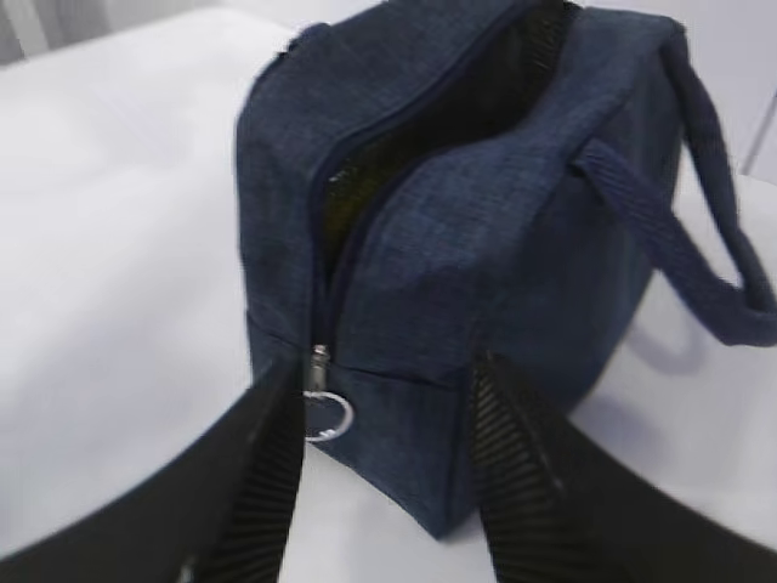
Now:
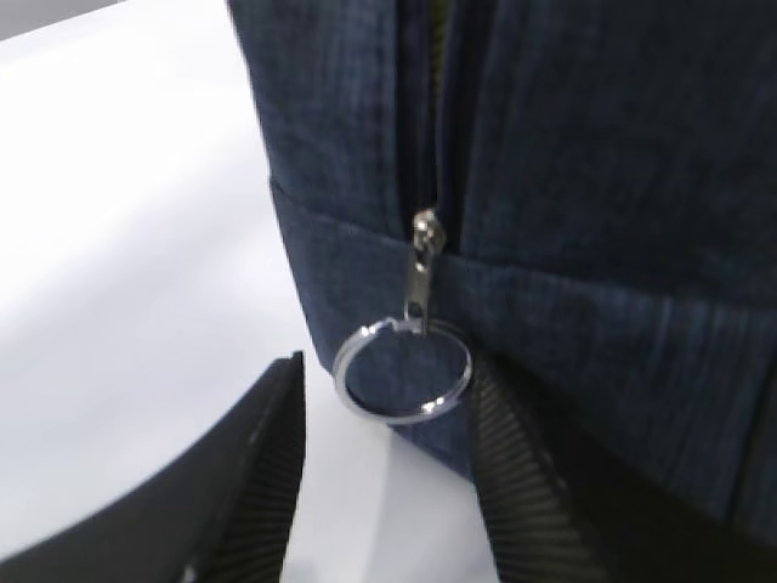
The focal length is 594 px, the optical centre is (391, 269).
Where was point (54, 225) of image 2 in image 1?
[36, 291]
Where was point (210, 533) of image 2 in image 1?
on the gripper
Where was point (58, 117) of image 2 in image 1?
[15, 186]
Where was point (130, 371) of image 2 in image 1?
[121, 406]
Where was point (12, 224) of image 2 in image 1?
[0, 289]
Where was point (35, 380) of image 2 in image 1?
[51, 414]
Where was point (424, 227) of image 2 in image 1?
[321, 350]
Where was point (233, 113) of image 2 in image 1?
[171, 194]
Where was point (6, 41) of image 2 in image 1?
out of view
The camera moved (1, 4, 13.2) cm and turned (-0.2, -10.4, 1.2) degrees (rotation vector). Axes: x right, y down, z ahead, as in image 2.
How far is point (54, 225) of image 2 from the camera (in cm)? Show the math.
Match in image 1: (36, 291)
Lens distortion: small
Without the rotation = (36, 291) rotated by (0.2, 10.4, -1.2) degrees = (170, 293)
Disparity in x = 170 - 54 = 116 px
Pixels from centre = 170 - 391 = -221 px
Depth = (focal length × move right - pixels from centre × move ahead) / disparity = (594 × 1 - (-221) × 13.2) / 116 = (594 - (-2917.2)) / 116 = 3511.2 / 116 = 30.3 cm
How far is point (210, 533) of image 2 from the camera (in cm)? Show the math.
Match in image 1: it moves with the camera, so can't triangulate
Estimated depth ≈ 6.4 cm
